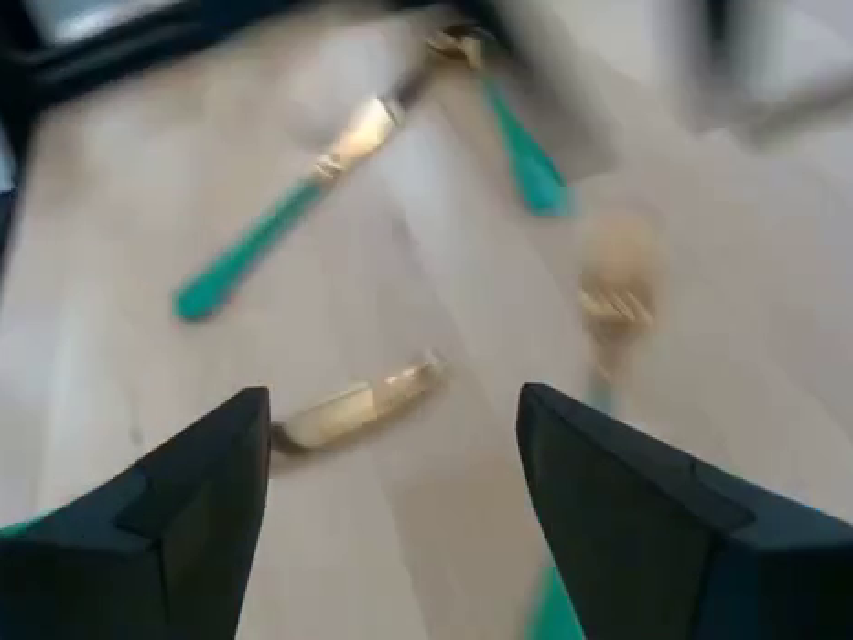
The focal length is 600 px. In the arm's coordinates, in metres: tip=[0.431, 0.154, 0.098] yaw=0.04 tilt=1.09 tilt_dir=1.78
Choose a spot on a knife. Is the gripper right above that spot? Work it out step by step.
Knife: pixel (357, 406)
Going straight down, the gripper lands at: (485, 575)
Error right in the picture ≈ -0.039 m
Error up in the picture ≈ 0.066 m
Picture right, in the arm's axes = (cos(yaw), sin(yaw)) = (cos(0.04), sin(0.04)) = (0.999, 0.040)
Picture up, in the arm's axes = (-sin(yaw), cos(yaw)) = (-0.040, 0.999)
Move = error right · picture right + error up · picture up = -0.039 · (0.999, 0.040) + 0.066 · (-0.040, 0.999) = (-0.042, 0.064) m
Goal = tip + move = (0.431, 0.154) + (-0.042, 0.064) = (0.389, 0.218) m
Distance to move = √((-0.042)² + 0.064²) = 0.077 m
Lined up (within 0.02 m)? 0.077 ≥ 0.02, so no
